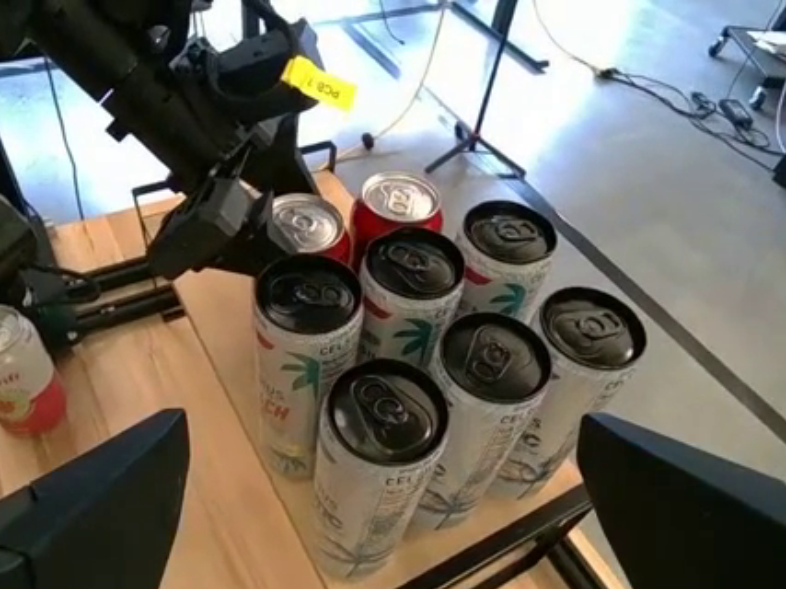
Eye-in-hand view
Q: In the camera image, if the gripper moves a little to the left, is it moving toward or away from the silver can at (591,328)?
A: Away from.
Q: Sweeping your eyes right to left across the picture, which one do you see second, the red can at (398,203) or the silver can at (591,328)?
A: The red can.
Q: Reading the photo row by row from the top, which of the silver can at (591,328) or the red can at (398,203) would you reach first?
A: The red can.
